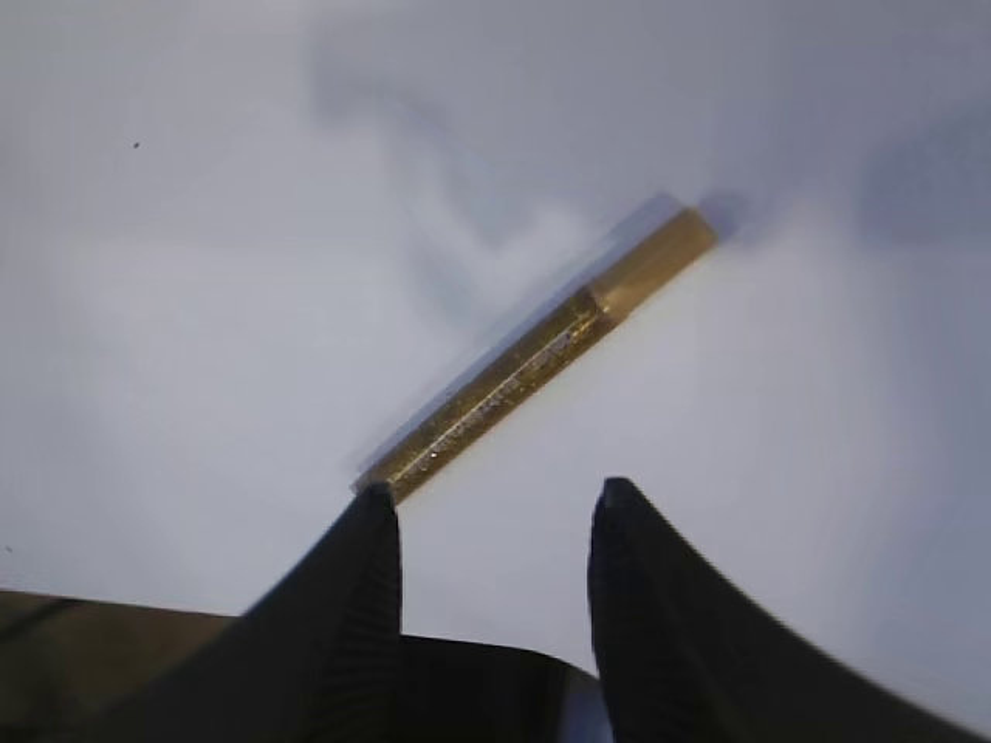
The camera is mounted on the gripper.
Need to know: does aligning with the gold glue stick at [534, 358] require a leftward move of the jaws? (yes/no) no
how far do I still have to push forward to be even with the gold glue stick at [534, 358]
In m, please. Leave out the unit. 0.088
